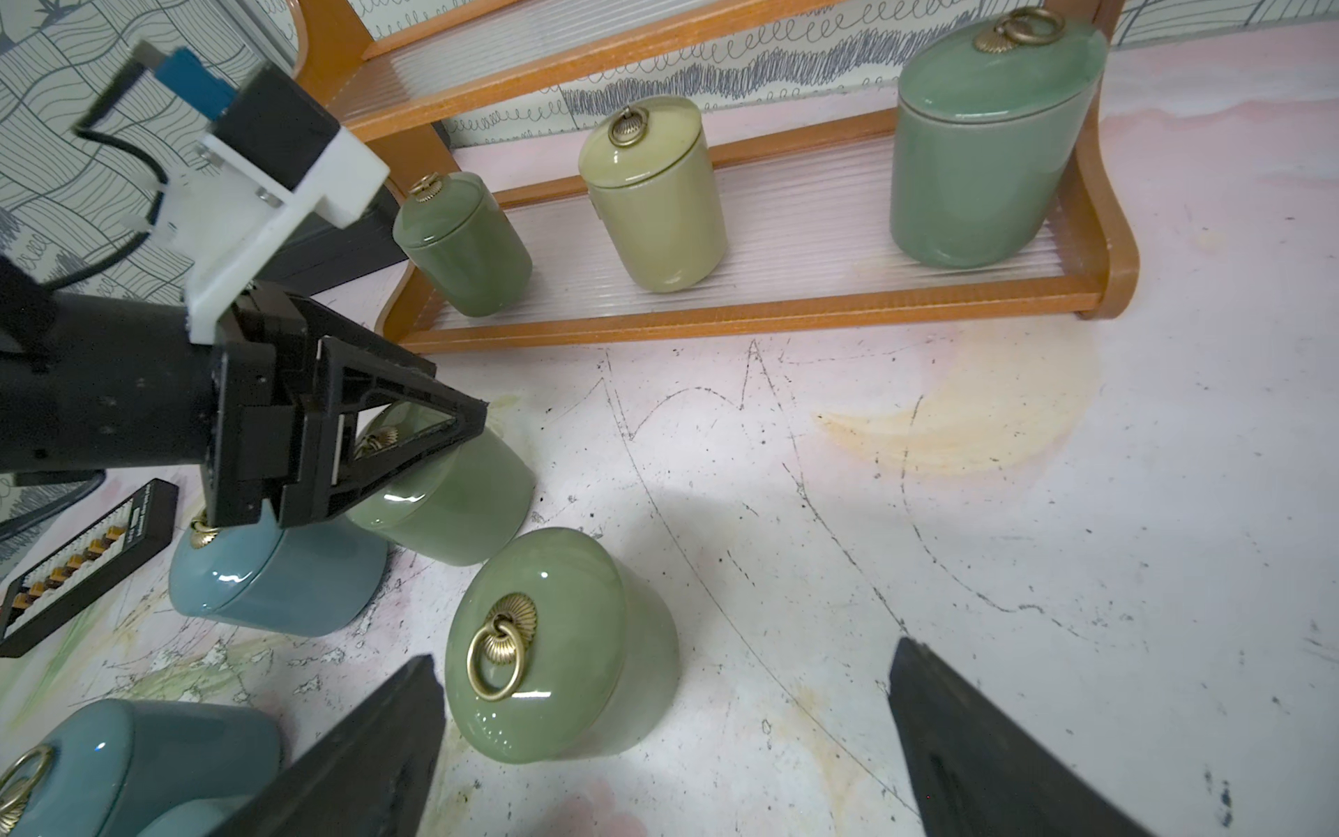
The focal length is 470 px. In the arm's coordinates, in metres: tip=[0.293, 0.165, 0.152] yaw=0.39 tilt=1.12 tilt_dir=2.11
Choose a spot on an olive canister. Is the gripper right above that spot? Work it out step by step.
Olive canister: at (557, 644)
Spot straight below the gripper: (759, 733)
Error right in the picture ≈ -0.055 m
Error up in the picture ≈ 0.018 m
Picture right, in the arm's axes = (cos(yaw), sin(yaw)) = (cos(0.39), sin(0.39)) = (0.925, 0.380)
Picture up, in the arm's axes = (-sin(yaw), cos(yaw)) = (-0.380, 0.925)
Move = error right × picture right + error up × picture up = -0.055 × (0.925, 0.380) + 0.018 × (-0.380, 0.925) = (-0.058, -0.004) m
Goal = tip + move = (0.293, 0.165) + (-0.058, -0.004) = (0.235, 0.161) m
Distance to move = √((-0.058)² + (-0.004)²) = 0.058 m
Lined up (within 0.02 m)? 0.058 ≥ 0.02, so no
